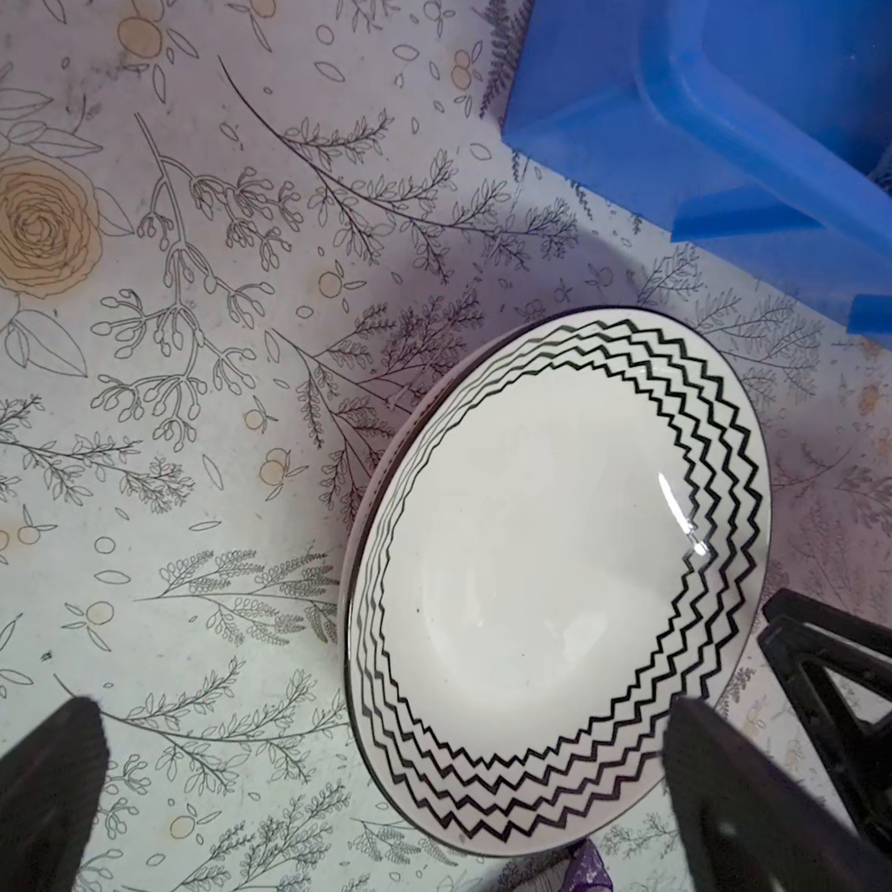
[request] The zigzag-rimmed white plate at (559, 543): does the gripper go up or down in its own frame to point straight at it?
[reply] Down
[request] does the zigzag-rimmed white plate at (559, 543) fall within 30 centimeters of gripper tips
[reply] Yep
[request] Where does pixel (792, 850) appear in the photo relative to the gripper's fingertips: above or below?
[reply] Below
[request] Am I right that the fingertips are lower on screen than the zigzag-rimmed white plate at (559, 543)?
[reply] Yep
